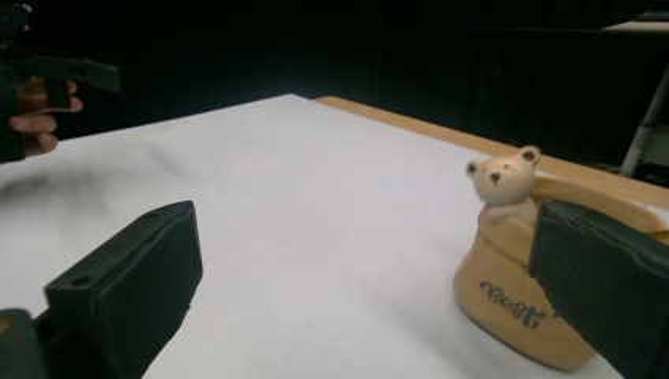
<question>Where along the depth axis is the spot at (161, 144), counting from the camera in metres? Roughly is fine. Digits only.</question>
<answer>0.48</answer>
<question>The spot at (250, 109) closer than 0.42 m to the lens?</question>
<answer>Nope</answer>
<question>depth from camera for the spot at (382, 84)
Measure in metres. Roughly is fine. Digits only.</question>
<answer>1.56</answer>
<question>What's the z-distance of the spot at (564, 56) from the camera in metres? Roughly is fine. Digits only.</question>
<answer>1.73</answer>
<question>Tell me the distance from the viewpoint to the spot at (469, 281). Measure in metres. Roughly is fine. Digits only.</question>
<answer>0.20</answer>
